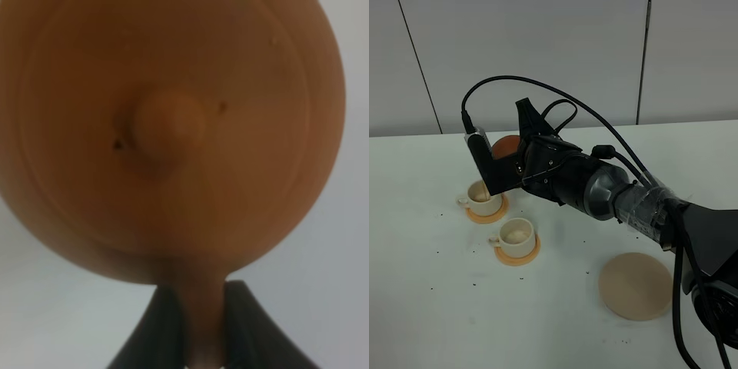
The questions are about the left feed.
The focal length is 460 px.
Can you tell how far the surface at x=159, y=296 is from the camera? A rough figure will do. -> About 4 inches.
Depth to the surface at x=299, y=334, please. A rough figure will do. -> It's roughly 11 inches from the lens.
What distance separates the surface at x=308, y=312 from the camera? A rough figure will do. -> Somewhere near 11 inches.
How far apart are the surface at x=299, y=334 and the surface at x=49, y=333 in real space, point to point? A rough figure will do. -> Roughly 6 inches.
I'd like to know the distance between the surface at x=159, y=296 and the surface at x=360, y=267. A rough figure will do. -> Somewhere around 8 inches.
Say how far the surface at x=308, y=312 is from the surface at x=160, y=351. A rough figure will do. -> Looks like 9 inches.
